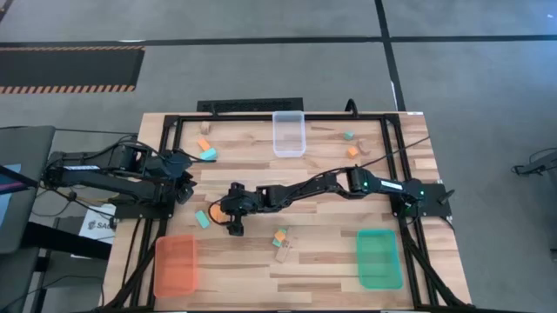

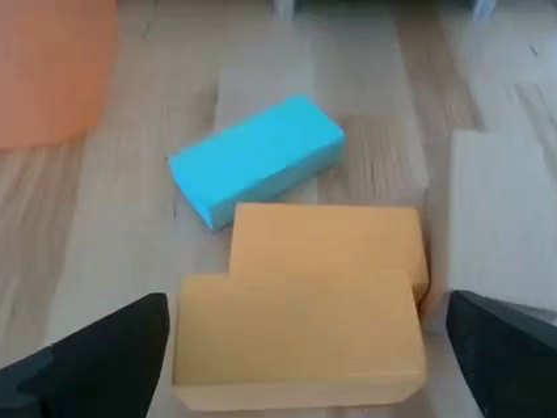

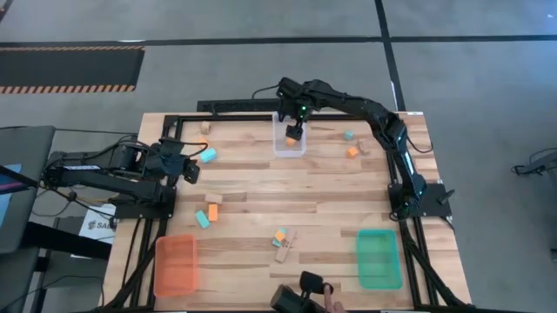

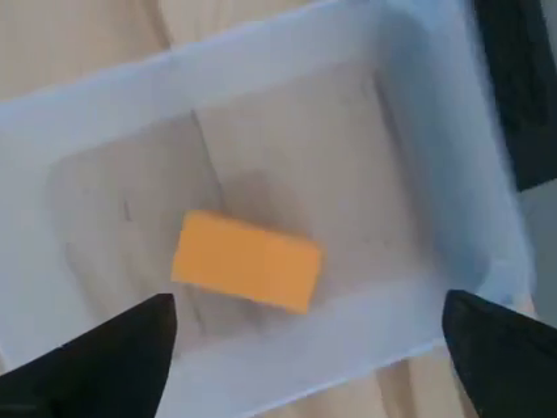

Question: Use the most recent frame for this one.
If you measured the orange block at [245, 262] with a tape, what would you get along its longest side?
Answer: about 61 mm

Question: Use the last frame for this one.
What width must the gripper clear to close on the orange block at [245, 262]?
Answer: about 31 mm

